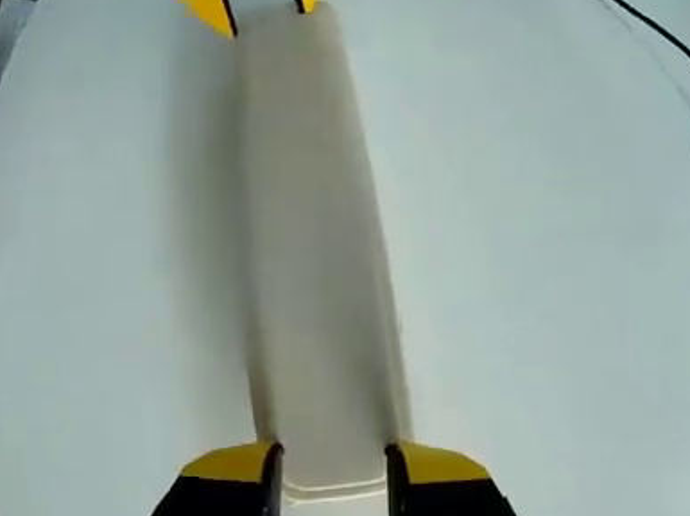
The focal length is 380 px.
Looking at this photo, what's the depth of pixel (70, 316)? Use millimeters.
153 mm, roughly.
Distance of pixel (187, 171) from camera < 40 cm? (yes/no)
Yes.
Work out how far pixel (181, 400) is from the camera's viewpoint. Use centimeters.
Looks like 14.5 cm.
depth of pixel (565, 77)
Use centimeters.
Roughly 20.3 cm from the viewpoint.
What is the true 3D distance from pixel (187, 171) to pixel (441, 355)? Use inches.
Around 5.8 in, point to point.
